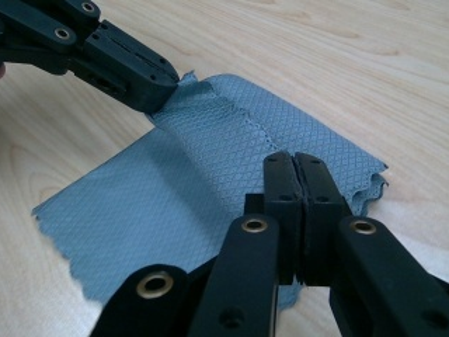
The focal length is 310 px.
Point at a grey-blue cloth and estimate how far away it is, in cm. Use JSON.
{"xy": [145, 214], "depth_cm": 15.4}
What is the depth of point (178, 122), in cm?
14.1
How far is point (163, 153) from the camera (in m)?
0.18
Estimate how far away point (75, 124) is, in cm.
19.5
